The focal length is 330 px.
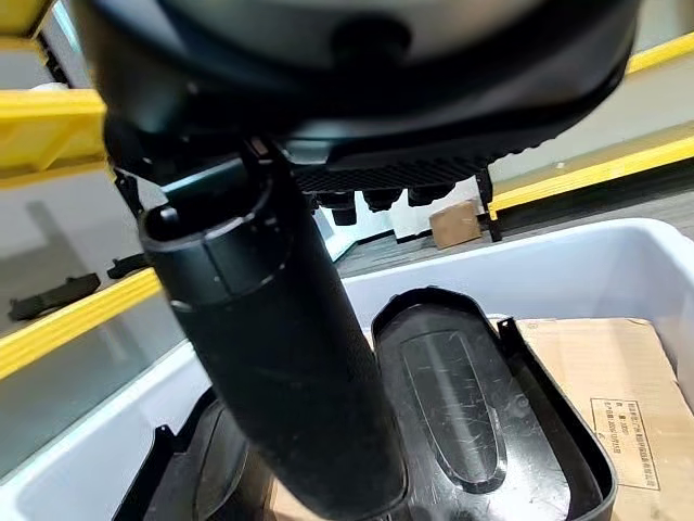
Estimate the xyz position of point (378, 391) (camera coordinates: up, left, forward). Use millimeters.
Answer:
(-29, -7, 78)

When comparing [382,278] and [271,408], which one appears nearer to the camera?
[271,408]

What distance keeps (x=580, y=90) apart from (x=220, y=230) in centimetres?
6.0

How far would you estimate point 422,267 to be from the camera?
351 mm

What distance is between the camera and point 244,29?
42mm

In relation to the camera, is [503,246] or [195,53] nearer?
[195,53]

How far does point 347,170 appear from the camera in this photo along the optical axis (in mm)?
68

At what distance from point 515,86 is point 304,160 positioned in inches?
1.45

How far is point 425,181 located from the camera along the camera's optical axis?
77 millimetres

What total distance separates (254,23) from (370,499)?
0.334 ft

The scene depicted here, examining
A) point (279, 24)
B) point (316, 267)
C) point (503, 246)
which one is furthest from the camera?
point (503, 246)

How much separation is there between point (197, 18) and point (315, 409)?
2.64 inches

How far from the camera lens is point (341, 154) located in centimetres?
6.1

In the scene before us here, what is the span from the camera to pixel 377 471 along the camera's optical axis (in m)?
0.081

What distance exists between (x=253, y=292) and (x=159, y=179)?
0.083 feet

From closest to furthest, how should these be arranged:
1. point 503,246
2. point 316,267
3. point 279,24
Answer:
point 279,24 < point 316,267 < point 503,246

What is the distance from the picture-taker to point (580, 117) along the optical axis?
55 mm

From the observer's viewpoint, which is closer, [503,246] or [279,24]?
[279,24]

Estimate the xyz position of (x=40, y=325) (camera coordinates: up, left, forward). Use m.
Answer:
(-0.087, 0.499, 0.517)

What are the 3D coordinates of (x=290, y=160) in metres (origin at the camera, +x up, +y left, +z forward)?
(0.021, 0.011, 0.061)

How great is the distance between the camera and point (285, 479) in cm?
7.5

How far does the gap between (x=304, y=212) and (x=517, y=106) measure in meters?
0.040

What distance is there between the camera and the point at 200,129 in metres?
0.053
